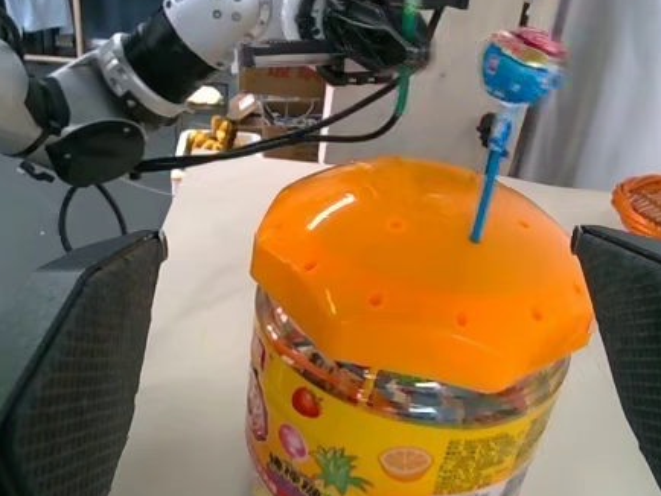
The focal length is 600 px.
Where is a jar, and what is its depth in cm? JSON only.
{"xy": [411, 347], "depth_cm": 18.8}
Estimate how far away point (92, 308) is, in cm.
7.4
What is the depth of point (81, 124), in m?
0.37
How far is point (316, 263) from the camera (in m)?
0.20
